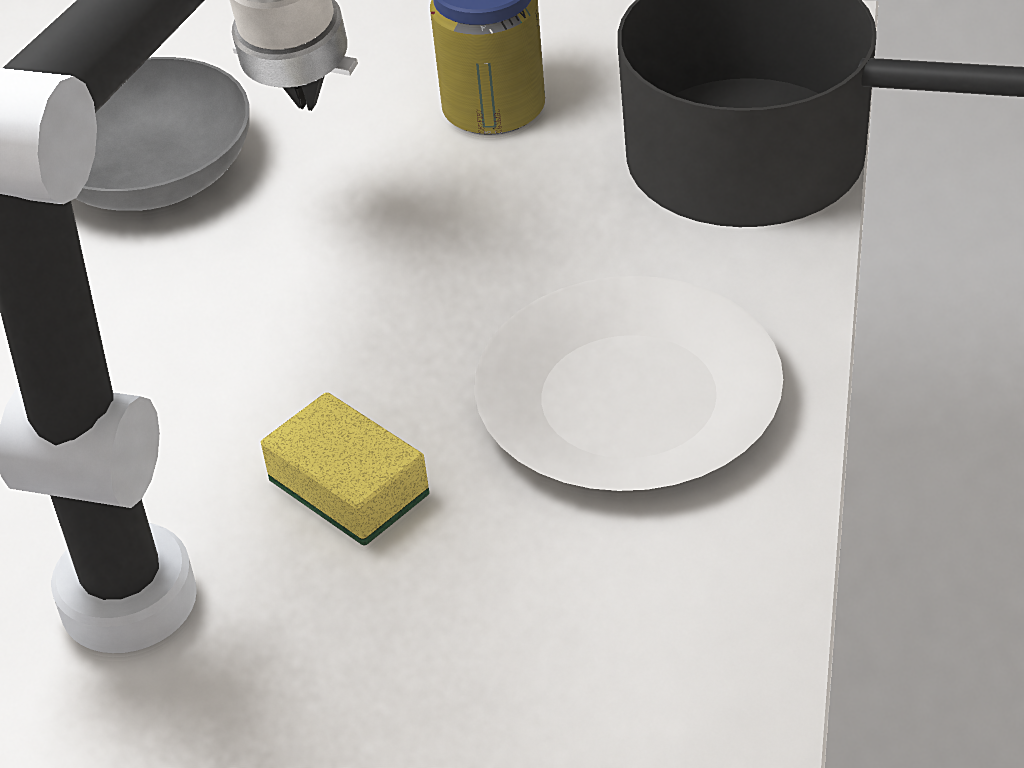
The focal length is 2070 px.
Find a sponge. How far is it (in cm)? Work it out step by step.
Location: (345, 468)
Edges: (283, 423), (408, 510)
Apparent size = sqrt((408 - 283)^2 + (510 - 423)^2) = 152 px
Real size ≈ 10.7 cm
Depth = focal length * real size / apparent size = 2070 * 10.7 / 152 = 145.7 cm
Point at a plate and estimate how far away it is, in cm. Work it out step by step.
Location: (628, 383)
Edges: (475, 383), (782, 383)
Apparent size = 782 - 475 = 307 px
Real size ≈ 21.8 cm
Depth = focal length * real size / apparent size = 2070 * 21.8 / 307 = 147.0 cm
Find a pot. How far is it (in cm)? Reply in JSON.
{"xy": [756, 71], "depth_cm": 174.0}
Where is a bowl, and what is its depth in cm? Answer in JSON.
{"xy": [166, 135], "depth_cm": 174.8}
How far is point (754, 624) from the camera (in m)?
1.330
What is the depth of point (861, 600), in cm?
229.6
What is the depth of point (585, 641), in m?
1.330
